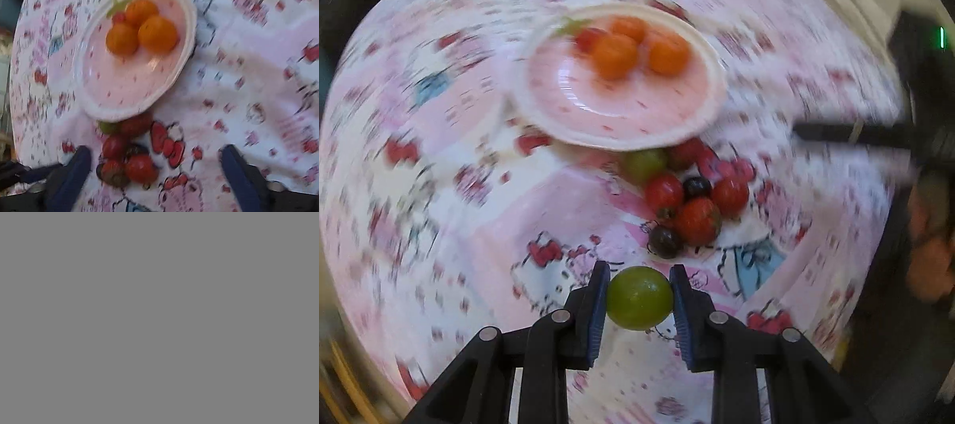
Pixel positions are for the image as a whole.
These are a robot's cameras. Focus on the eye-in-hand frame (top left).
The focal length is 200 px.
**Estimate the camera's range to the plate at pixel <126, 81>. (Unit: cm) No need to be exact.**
25 centimetres

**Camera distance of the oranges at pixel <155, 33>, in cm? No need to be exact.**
20 centimetres

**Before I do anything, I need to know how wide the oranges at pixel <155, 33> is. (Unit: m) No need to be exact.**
0.04 metres

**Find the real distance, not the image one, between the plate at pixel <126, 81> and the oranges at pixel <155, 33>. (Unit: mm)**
78 millimetres

